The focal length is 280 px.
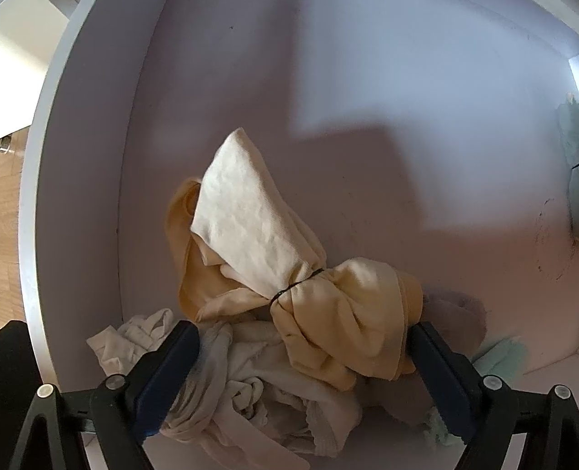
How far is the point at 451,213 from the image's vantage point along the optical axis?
152 mm

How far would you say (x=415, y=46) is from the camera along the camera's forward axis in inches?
5.79

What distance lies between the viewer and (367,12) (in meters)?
0.147

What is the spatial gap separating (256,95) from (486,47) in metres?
0.189

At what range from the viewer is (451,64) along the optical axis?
0.146 meters

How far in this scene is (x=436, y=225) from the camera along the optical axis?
15.4 centimetres

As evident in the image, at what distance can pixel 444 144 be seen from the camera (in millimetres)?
150

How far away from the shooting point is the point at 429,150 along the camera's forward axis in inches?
5.94

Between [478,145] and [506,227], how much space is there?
5.9cm

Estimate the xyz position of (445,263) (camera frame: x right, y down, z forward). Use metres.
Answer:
(0.098, 0.018, 0.157)

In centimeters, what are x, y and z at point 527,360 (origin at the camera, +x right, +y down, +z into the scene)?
(19.4, 10.4, 15.0)

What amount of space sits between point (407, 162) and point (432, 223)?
40 mm

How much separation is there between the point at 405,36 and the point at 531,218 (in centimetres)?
16.0

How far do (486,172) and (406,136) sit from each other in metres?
0.063

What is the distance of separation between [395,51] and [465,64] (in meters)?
0.057

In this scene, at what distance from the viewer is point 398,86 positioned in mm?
150

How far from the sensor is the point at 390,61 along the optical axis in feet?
0.489

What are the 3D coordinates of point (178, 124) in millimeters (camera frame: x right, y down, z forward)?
(-82, -81, 183)
